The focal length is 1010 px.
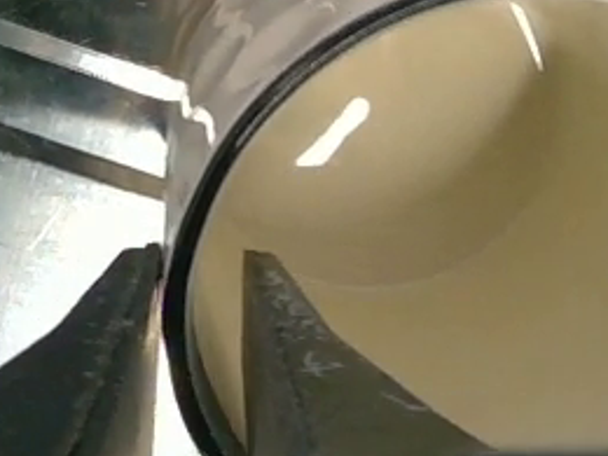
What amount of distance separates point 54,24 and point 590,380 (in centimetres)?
11.7

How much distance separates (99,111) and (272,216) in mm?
41

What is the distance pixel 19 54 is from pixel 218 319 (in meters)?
0.082

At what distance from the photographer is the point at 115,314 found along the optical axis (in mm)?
112

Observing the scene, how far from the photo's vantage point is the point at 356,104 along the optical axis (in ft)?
0.652

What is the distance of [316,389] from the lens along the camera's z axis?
0.303 ft

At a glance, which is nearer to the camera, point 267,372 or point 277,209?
point 267,372

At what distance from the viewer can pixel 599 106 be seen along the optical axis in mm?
181

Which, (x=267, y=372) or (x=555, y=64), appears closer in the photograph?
(x=267, y=372)

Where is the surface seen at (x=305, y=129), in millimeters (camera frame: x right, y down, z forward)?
(0, -20, 200)

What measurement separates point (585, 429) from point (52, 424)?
0.345 ft

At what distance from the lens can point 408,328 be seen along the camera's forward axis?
0.200 m

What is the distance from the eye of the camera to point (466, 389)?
0.182 m

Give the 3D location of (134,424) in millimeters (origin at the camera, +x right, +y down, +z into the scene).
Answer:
(-20, 23, 118)

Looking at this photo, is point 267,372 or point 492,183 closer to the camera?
point 267,372

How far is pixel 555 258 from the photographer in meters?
0.190

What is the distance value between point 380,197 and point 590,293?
47 millimetres

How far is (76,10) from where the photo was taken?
0.632 feet

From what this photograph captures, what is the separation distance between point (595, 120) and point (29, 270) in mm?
119

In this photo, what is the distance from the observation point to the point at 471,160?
20.5 centimetres

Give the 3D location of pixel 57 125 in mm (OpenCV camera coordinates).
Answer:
(-51, -21, 202)
